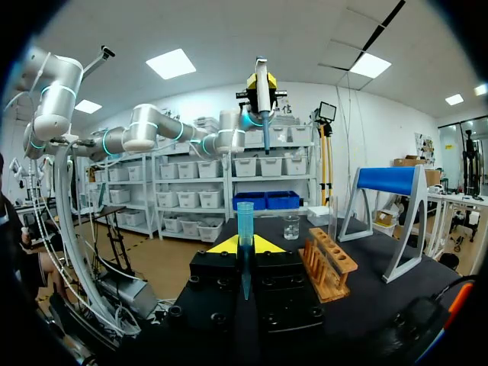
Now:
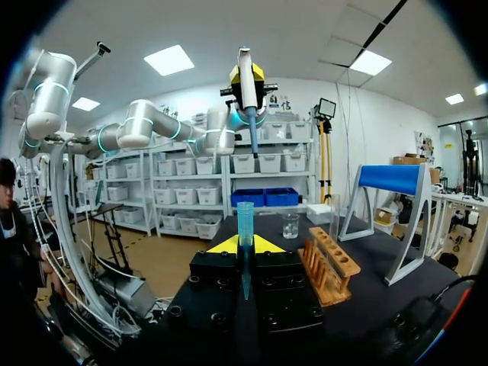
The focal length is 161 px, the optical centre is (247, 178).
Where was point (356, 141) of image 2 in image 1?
[356, 144]
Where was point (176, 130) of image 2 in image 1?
[179, 132]
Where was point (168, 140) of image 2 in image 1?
[170, 142]
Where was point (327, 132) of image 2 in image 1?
[328, 135]
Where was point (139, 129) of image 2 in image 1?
[145, 133]
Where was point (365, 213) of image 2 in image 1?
[365, 215]
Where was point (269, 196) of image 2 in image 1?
[270, 199]
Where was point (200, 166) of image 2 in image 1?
[202, 169]
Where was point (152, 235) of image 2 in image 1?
[154, 237]
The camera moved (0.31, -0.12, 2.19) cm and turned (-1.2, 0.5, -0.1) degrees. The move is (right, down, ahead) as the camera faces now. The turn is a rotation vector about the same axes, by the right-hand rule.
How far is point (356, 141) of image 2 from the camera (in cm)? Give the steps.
Same point in image 1: (356, 144)
Lens distortion: too large to triangulate
Estimated depth ~ 238.1 cm
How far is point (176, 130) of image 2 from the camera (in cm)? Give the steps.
Same point in image 1: (179, 132)
Lens distortion: too large to triangulate
Estimated depth ~ 67.6 cm
